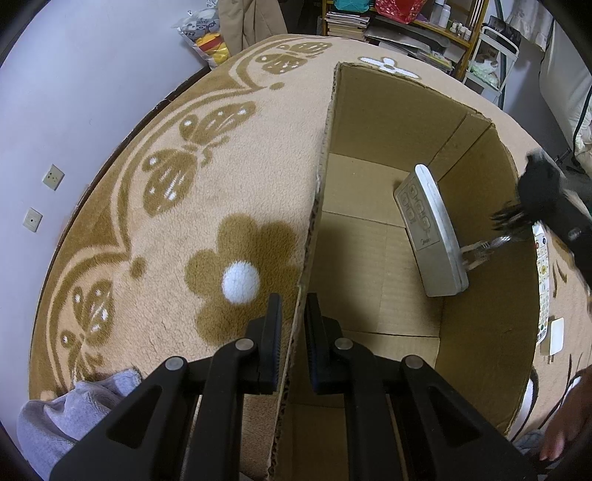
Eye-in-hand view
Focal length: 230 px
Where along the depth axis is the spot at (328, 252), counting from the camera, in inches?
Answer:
7.5 in.
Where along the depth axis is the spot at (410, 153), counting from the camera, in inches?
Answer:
7.5 in.
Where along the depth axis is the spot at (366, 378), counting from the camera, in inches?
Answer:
2.4 in.
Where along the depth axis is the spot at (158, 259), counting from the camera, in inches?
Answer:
7.8 in.
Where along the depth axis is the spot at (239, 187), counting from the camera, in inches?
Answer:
8.6 in.
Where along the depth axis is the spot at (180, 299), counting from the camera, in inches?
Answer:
7.2 in.
